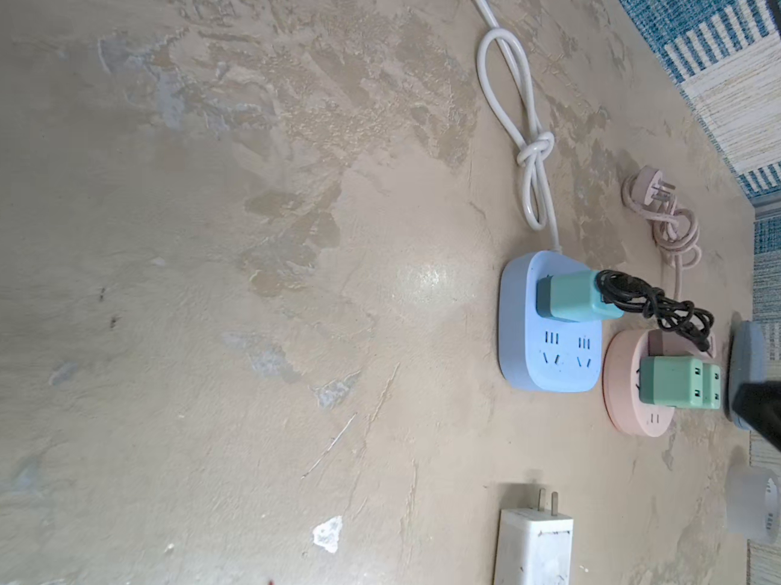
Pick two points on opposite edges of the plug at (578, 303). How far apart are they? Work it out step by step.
Actual size ≈ 3.1 cm
Edges: (574, 273), (581, 322)
Size in pixels = √((581 − 574)² + (322 − 273)²) = 49 px
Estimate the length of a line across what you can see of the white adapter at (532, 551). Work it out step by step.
Actual size ≈ 5.6 cm
Edges: (497, 549), (571, 554)
Size in pixels = √((571 − 497)² + (554 − 549)²) = 74 px
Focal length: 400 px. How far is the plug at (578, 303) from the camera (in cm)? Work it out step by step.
Distance = focal length × actual size ÷ size in pixels = 400 × 3.1 ÷ 49 = 25.3 cm
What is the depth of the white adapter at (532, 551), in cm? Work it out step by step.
Distance = focal length × actual size ÷ size in pixels = 400 × 5.6 ÷ 74 = 30.3 cm
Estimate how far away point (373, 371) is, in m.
0.238
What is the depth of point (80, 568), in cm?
15.6
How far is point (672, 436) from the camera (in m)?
0.491
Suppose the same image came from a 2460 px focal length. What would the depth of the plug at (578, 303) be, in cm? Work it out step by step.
Distance = focal length × actual size ÷ size in pixels = 2460 × 3.1 ÷ 49 = 155.6 cm
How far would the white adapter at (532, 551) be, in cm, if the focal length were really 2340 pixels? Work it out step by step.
Distance = focal length × actual size ÷ size in pixels = 2340 × 5.6 ÷ 74 = 177.1 cm
